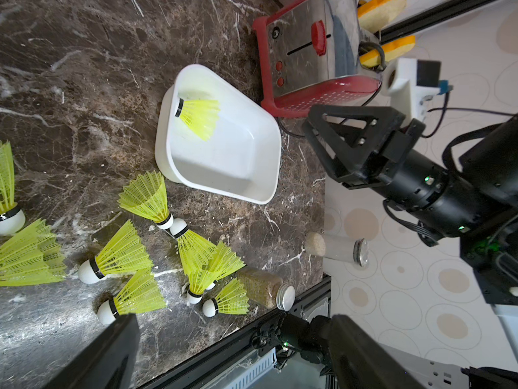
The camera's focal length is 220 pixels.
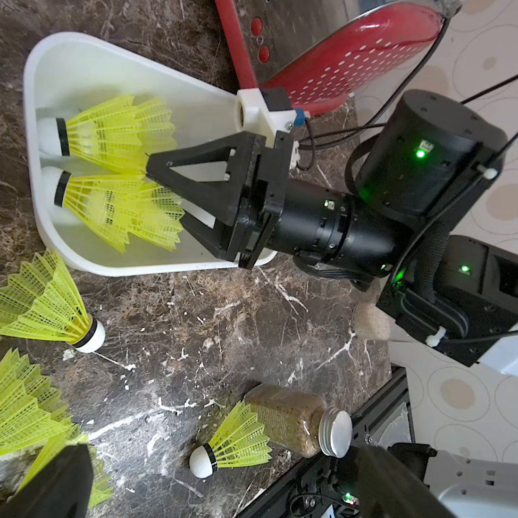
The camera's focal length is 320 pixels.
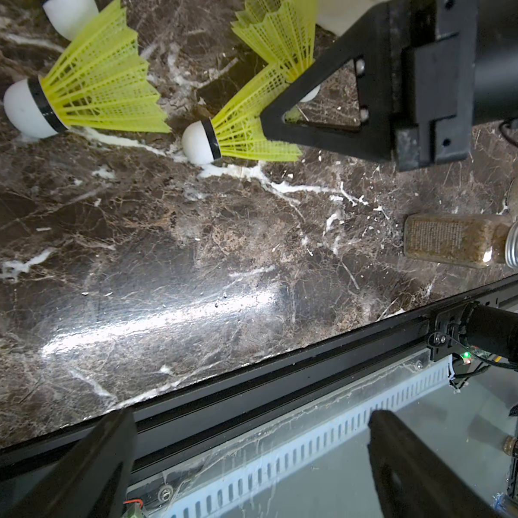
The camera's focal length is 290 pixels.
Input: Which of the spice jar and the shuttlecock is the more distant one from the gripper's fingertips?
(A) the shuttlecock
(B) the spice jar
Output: B
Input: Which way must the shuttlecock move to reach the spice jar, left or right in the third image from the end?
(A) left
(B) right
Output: B
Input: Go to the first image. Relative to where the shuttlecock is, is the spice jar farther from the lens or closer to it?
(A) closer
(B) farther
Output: B
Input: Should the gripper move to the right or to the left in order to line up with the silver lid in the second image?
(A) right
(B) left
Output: A
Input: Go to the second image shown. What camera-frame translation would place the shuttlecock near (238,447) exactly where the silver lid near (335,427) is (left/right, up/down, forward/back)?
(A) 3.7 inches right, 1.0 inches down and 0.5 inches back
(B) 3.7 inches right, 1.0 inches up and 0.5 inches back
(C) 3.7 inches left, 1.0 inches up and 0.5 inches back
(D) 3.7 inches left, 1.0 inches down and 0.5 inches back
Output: B
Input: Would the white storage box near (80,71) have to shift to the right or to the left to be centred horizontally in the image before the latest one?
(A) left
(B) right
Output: B
